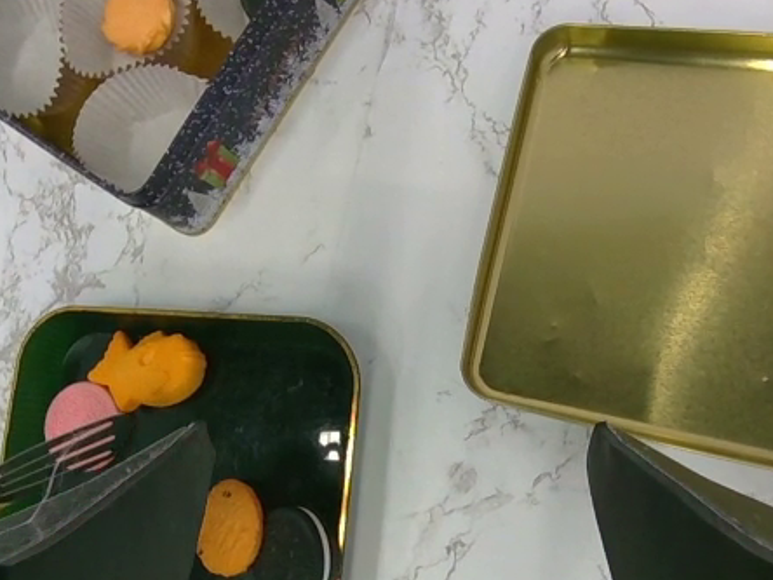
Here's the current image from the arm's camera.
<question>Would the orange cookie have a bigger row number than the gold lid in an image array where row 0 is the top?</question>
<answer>no</answer>
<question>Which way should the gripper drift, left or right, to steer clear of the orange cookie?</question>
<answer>right</answer>
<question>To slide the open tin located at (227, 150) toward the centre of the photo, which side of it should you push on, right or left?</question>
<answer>left</answer>
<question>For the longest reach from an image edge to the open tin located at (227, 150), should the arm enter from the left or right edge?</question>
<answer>right</answer>
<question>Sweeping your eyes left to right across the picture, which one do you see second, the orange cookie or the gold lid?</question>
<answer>the gold lid</answer>
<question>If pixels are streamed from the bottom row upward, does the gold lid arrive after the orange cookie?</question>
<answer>no</answer>
